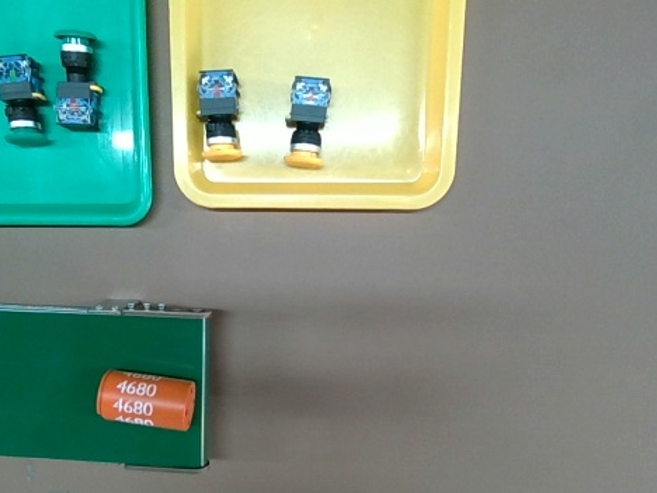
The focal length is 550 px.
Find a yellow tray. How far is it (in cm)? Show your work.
Position in the image: (383, 37)
Edges: (173, 92), (458, 92)
Span in the image = 458 - 173 = 285 px
True span ≈ 26.4 cm
Distance = focal length * true span / span in the image = 550 * 26.4 / 285 = 50.9 cm
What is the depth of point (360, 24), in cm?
51.1
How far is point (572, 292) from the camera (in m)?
0.548
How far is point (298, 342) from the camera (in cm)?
57.3
